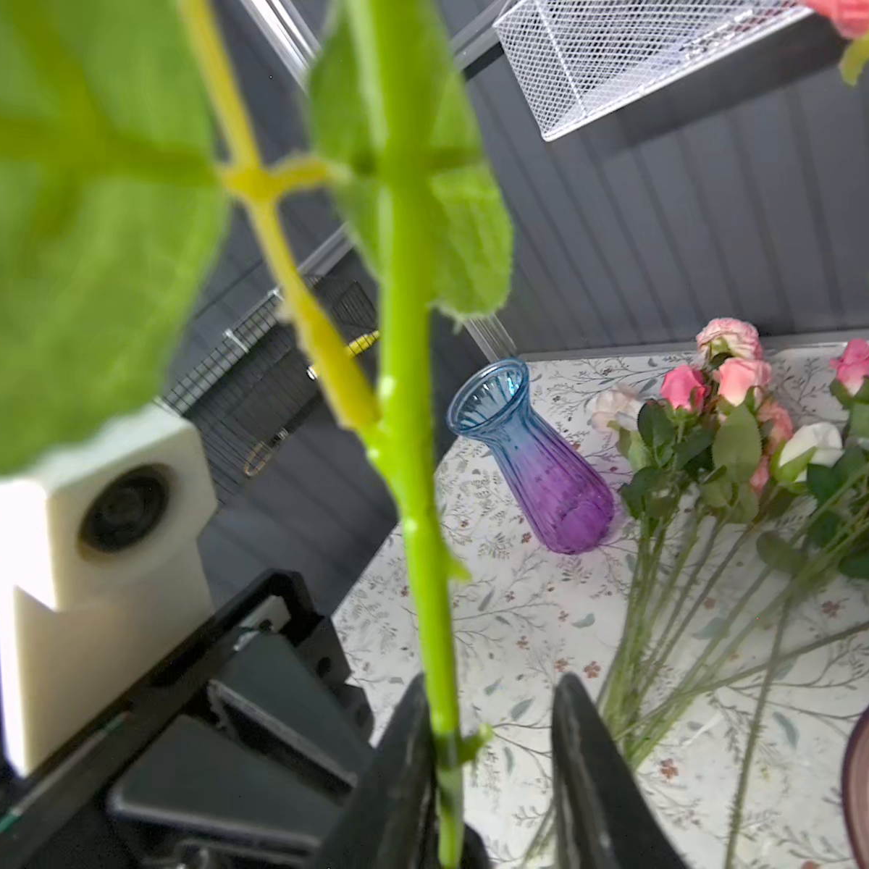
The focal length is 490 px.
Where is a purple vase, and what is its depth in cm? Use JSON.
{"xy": [563, 496], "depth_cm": 54.2}
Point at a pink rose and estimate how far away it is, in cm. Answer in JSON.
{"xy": [863, 360], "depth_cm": 48.3}
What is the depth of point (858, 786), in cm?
17.1
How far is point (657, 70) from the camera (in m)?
0.406
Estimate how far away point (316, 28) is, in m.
0.714
